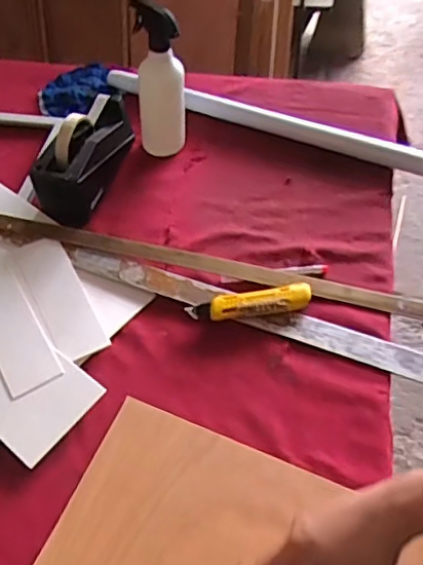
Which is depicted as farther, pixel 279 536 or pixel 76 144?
pixel 76 144

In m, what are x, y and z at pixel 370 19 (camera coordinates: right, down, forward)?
(0.663, -1.103, 2.539)

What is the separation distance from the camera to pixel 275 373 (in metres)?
0.723

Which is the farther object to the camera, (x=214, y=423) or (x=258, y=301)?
(x=258, y=301)

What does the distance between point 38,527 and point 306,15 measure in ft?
6.530

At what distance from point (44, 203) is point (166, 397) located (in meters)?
0.356

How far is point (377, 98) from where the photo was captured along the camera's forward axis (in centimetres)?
103.1

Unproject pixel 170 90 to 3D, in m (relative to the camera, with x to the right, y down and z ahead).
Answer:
(-0.061, -0.289, 0.904)

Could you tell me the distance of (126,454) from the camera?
66.0 cm

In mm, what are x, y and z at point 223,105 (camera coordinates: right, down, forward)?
(20, -295, 1001)

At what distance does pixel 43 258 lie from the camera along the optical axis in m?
0.818

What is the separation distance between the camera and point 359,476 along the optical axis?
653mm

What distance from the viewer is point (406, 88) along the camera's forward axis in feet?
7.585

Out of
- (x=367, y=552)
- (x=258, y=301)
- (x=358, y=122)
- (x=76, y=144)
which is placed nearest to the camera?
(x=367, y=552)

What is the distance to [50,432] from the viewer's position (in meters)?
0.671

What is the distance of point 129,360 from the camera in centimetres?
73.8

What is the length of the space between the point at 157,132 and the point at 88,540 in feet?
1.969

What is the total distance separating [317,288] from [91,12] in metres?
1.304

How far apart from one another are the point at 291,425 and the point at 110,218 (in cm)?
39.5

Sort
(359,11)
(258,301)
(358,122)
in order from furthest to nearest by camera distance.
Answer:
(359,11) → (358,122) → (258,301)

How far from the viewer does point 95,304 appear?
0.783 m

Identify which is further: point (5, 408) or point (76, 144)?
point (76, 144)

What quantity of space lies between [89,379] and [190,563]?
226 millimetres
